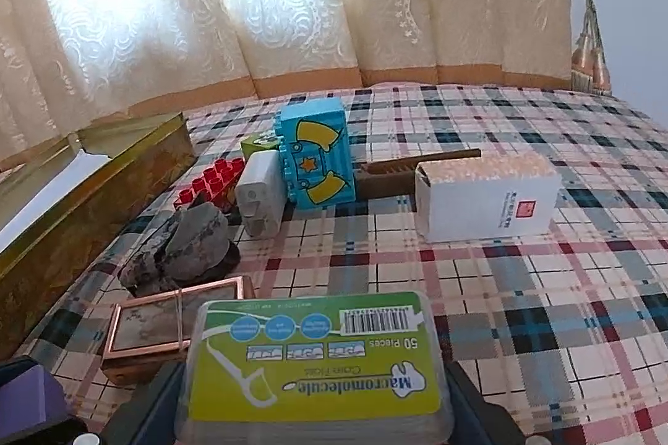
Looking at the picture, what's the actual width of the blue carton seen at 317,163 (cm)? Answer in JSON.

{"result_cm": 4.2}

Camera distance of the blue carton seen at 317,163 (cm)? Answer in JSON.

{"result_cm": 22.8}

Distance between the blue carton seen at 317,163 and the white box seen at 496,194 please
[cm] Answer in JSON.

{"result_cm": 10.8}

